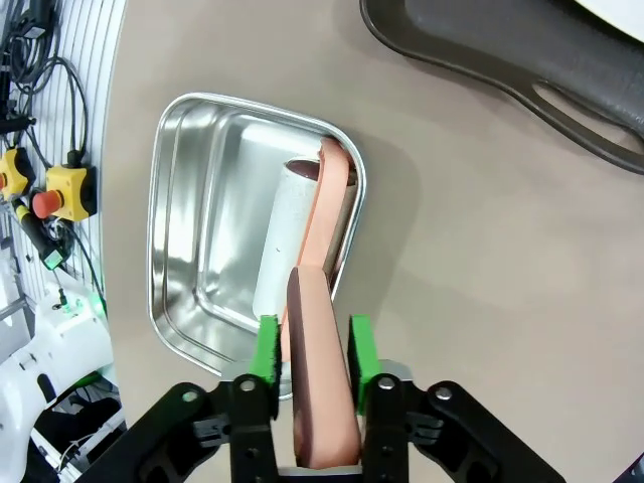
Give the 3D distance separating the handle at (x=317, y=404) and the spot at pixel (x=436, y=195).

Estimated: 6.0 inches.

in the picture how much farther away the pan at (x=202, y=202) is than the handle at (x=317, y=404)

My estimate is 6.0 inches.

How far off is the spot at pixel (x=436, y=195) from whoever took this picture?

Roughly 8.4 inches.

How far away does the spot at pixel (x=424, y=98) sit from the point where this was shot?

Somewhere near 7.8 inches.

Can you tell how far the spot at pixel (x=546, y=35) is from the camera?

Depth: 6.1 inches.

